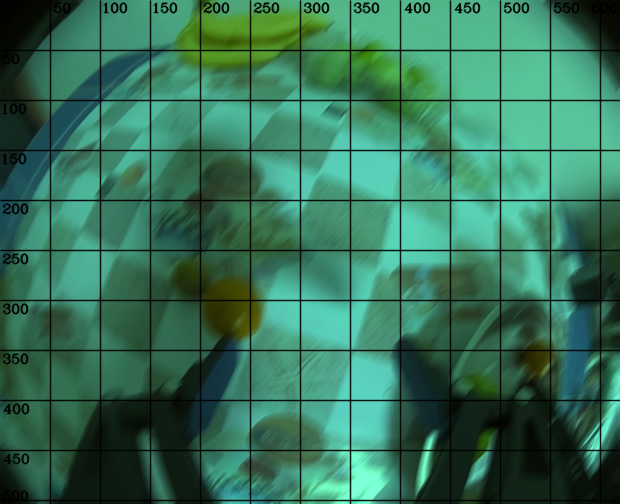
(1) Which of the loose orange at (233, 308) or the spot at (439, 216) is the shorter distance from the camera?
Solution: The loose orange at (233, 308).
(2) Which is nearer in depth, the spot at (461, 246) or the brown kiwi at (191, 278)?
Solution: The brown kiwi at (191, 278).
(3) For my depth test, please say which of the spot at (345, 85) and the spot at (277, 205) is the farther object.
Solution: The spot at (345, 85).
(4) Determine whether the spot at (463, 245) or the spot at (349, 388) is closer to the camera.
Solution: The spot at (349, 388).
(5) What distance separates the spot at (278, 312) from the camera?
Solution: 15.2cm.
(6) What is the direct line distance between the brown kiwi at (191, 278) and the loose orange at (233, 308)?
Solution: 3.6cm.
